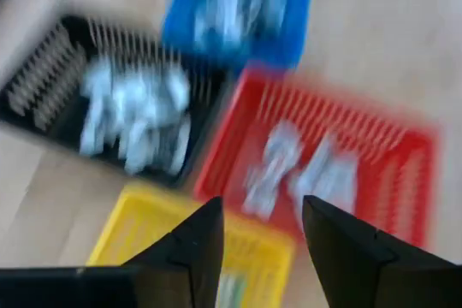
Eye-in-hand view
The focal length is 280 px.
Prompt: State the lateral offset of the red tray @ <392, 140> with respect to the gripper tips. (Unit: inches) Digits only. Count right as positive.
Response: 4.6

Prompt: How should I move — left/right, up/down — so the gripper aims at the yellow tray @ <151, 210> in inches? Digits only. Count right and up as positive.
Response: -2.7, -1.7

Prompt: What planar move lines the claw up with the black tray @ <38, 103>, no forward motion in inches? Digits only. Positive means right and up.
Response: -6.7, 0.8

